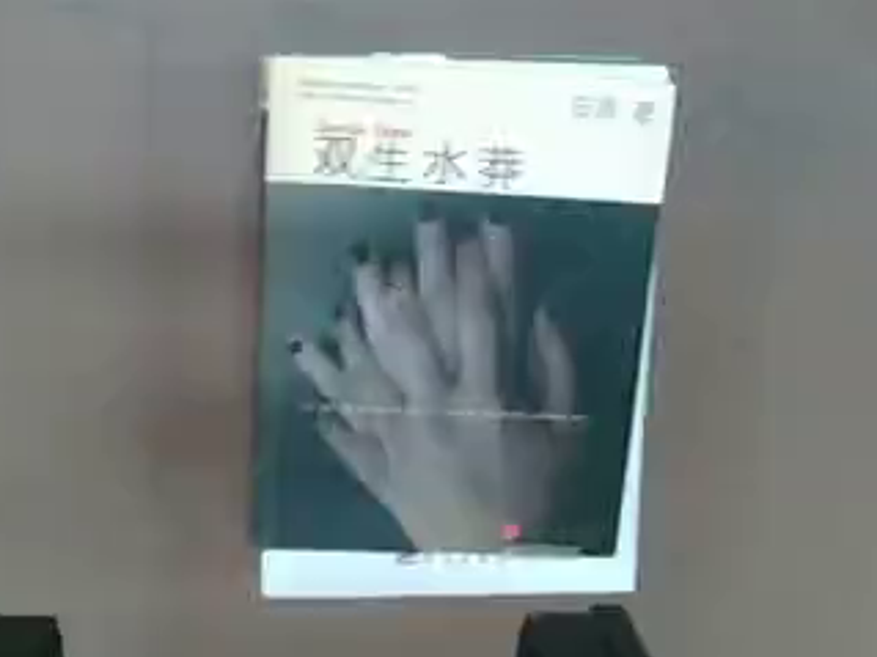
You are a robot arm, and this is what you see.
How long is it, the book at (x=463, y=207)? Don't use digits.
twenty-four centimetres
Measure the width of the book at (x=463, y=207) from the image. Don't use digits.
seventeen centimetres
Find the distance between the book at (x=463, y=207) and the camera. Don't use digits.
forty-four centimetres
